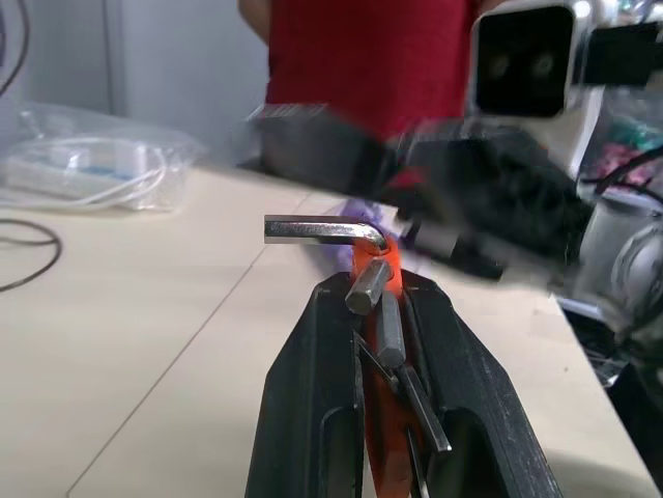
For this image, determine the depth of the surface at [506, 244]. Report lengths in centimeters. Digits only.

14.6

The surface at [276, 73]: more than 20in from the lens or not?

yes

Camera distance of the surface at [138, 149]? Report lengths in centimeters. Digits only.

53.7

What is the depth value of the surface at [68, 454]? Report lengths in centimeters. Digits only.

24.7

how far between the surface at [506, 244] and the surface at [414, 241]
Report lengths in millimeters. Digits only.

32

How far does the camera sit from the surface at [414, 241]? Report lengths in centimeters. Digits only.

15.6

